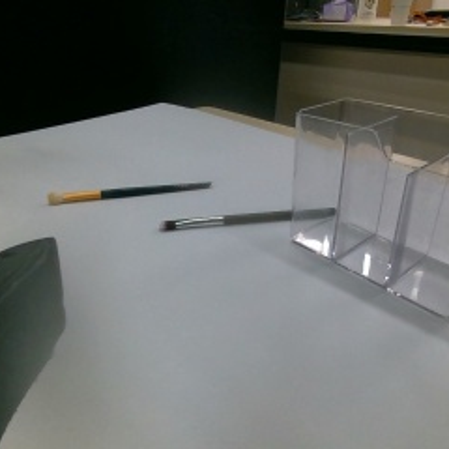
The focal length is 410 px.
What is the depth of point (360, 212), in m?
0.255
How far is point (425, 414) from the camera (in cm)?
18.2
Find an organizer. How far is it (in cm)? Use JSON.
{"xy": [416, 173], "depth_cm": 21.2}
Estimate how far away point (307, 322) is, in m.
0.237
